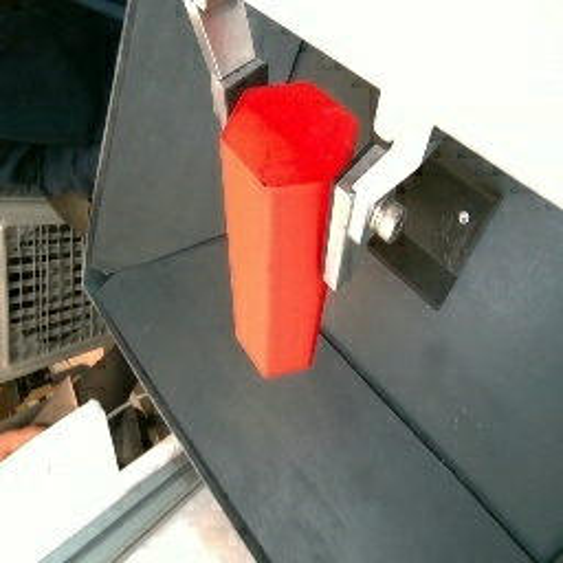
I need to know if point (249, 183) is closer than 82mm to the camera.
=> nope
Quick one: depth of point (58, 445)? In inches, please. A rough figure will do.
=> 16in
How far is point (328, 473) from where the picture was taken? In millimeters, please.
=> 415mm
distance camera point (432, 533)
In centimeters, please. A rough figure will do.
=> 38cm
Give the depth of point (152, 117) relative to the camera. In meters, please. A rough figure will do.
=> 0.47m
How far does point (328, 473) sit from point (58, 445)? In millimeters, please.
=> 320mm
